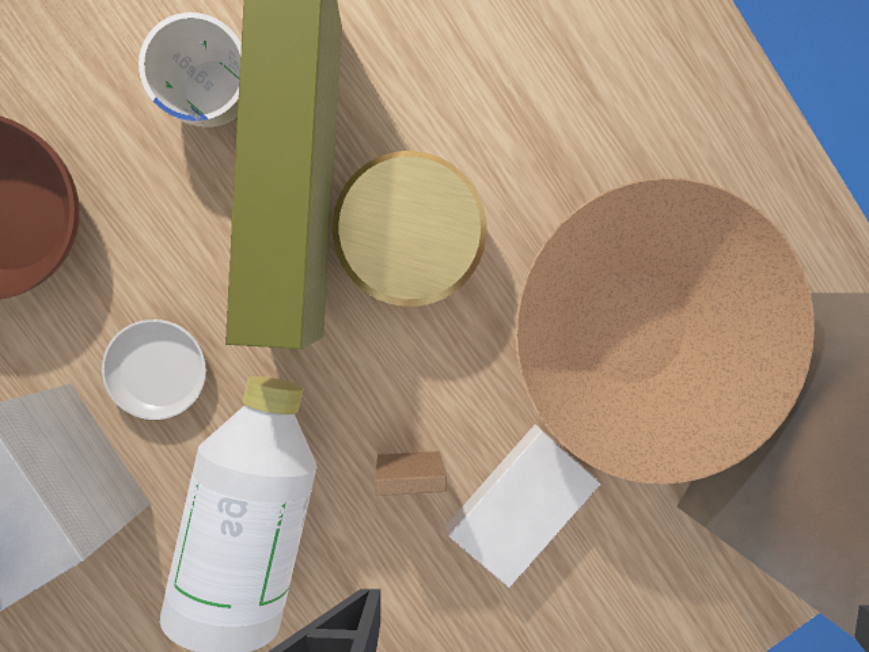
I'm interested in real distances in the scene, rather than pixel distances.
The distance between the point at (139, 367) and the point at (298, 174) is 165 mm.
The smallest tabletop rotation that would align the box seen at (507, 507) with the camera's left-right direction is 48 degrees.
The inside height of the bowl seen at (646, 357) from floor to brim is 50 mm.
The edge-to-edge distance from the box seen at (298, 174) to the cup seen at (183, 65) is 8 mm.
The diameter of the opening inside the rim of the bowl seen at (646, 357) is 161 mm.
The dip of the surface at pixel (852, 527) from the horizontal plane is 90 degrees.
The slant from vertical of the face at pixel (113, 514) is 0 degrees.
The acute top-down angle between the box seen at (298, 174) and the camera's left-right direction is 86 degrees.
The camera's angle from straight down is 5 degrees.
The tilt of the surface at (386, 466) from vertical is 0 degrees.
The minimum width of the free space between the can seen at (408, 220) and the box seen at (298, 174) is 4 mm.
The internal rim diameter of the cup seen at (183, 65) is 49 mm.
